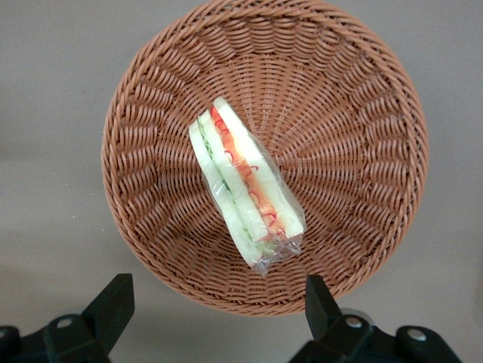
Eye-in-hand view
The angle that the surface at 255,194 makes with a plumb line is 51°.
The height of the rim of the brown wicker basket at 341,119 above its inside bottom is 0.05m.
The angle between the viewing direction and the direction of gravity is 12°.
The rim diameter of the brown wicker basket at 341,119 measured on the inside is 0.28m.
